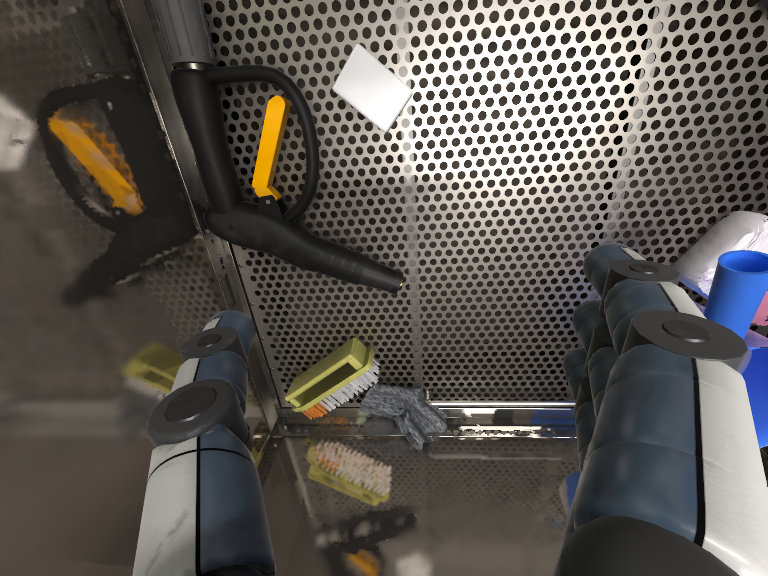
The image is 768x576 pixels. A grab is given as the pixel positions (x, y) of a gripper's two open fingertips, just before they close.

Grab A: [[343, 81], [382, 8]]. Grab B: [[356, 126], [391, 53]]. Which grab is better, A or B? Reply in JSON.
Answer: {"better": "B", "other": "finger_hits_object"}

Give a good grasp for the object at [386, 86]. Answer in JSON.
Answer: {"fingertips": [[355, 122], [394, 57]]}

